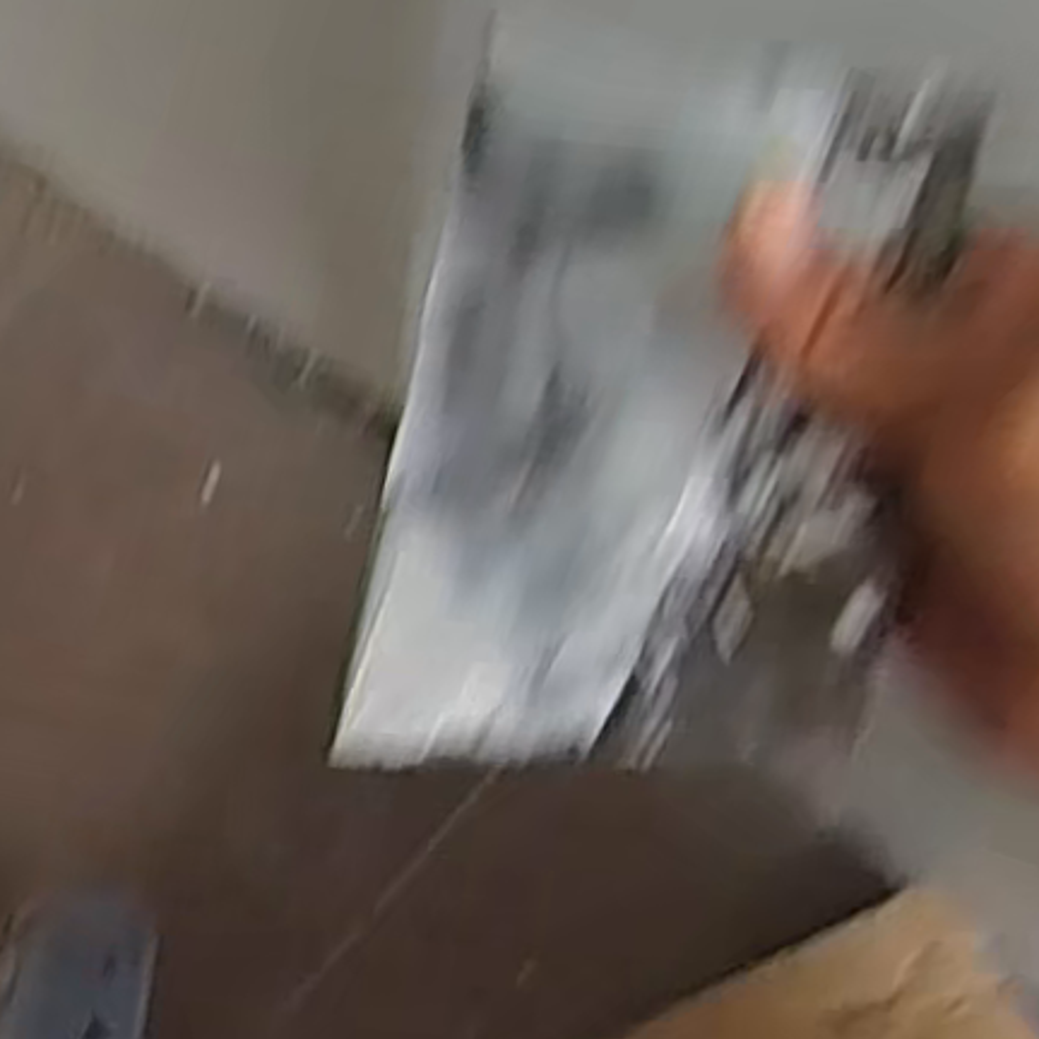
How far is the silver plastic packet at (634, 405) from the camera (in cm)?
30.5
